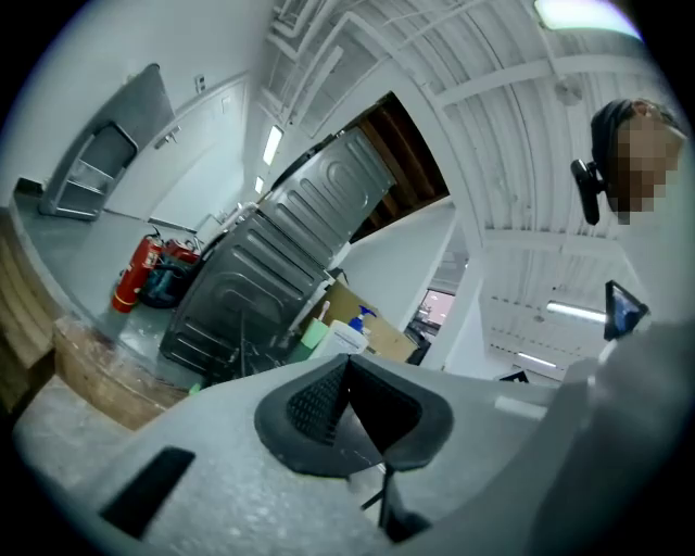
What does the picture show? It shows a wide-angle gripper view of a white indoor space with grey metal panels, a pump bottle, a fire extinguisher and a person at the side.
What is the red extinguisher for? It is used to put out small fires.
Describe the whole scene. A tilted fisheye view shows a white room with exposed ceiling beams, pipes and bright strip lights. Large grey ribbed metal panels stand in the middle, with a red fire extinguisher to their left and a white bottle with a blue pump in front. A person with a pixelated face is at the upper right, and a dark gripper is at the bottom.
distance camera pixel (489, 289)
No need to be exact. Approx. 2.7 m
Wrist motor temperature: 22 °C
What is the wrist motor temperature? The wrist motor temperature is 22 °C.
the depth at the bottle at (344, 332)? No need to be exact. Approx. 0.3 m
